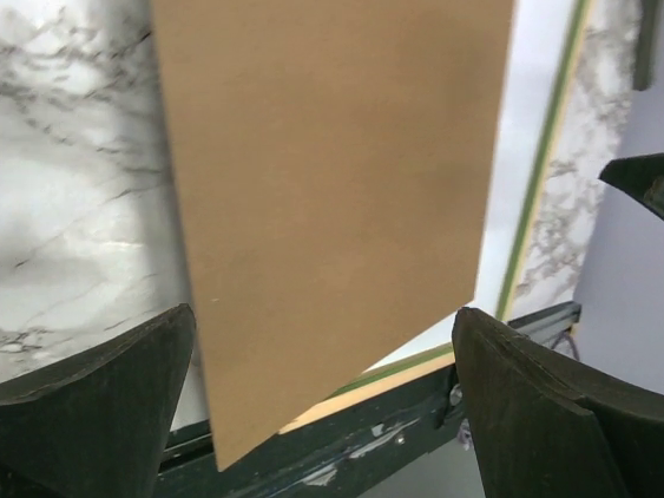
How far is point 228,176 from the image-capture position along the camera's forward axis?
23.5 centimetres

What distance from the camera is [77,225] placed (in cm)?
21.2

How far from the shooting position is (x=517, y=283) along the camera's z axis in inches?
21.45

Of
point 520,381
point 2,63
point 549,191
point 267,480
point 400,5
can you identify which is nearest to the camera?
point 520,381

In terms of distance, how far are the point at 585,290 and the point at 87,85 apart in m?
0.802

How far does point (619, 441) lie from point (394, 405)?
41.6cm

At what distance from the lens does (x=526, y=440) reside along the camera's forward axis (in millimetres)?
89

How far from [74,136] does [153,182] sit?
0.132 feet

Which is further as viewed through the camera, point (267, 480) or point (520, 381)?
point (267, 480)

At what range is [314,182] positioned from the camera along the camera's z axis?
0.277m

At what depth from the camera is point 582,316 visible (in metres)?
0.785

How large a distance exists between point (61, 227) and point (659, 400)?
223mm

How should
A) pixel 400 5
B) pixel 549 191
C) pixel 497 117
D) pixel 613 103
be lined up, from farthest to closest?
pixel 613 103, pixel 549 191, pixel 497 117, pixel 400 5

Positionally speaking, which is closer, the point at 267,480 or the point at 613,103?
the point at 267,480

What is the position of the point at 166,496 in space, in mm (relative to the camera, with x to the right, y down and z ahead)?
(-105, 158, 291)

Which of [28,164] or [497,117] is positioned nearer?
[28,164]

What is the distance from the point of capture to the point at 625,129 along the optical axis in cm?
70.8

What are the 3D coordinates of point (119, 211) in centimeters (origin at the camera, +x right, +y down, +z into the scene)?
(-10.1, -1.8, 22.3)

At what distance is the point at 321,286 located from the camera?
1.000 feet

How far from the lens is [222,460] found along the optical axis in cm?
27.8

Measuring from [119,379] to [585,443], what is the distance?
0.090 metres

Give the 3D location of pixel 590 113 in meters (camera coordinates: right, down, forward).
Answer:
(0.338, -0.176, 0.594)

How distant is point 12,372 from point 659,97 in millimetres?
837
